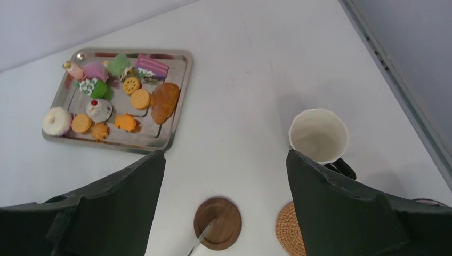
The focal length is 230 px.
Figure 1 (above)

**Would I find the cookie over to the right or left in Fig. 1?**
Left

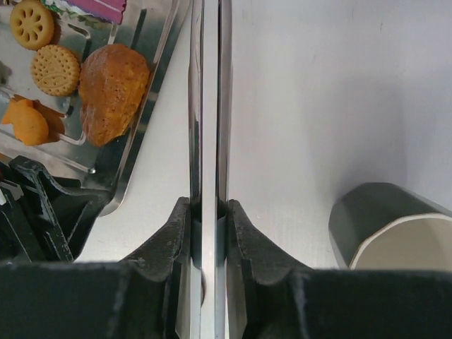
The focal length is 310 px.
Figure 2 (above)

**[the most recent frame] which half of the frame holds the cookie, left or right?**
Left

